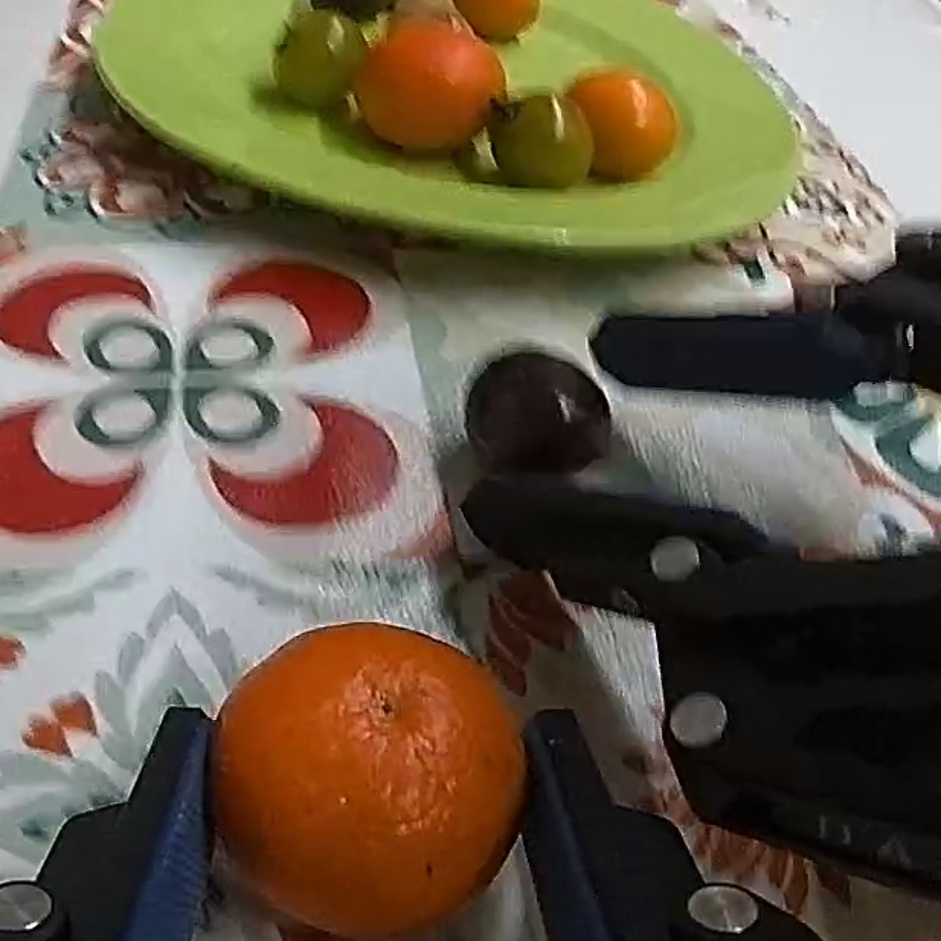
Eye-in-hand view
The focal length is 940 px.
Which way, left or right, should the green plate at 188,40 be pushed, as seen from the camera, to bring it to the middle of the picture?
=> right
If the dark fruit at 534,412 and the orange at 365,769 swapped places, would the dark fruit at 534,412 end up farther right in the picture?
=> no
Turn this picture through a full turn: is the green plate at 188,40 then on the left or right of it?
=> left
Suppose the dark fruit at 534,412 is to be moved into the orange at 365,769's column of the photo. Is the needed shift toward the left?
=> yes
